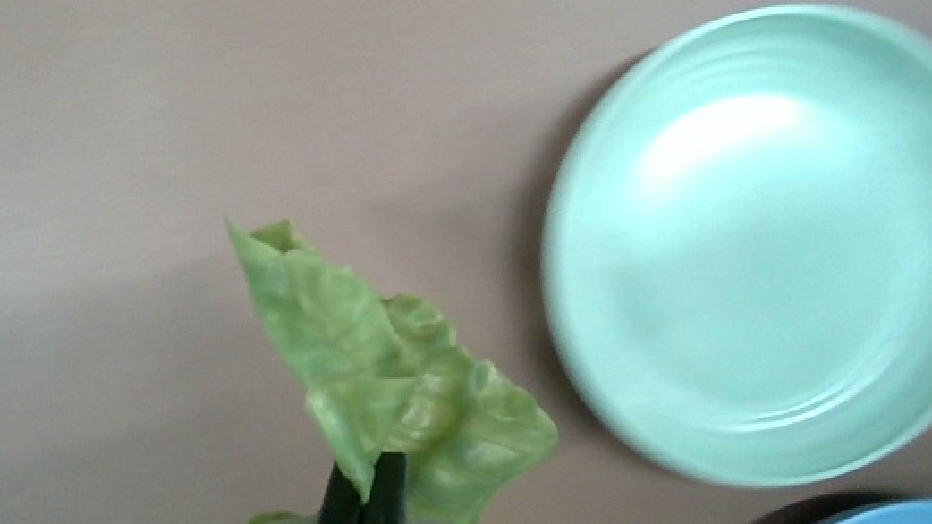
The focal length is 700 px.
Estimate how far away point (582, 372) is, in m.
0.28
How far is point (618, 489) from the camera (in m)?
0.31
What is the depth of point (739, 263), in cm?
29.2
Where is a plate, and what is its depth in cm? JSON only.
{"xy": [762, 226], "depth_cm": 29.2}
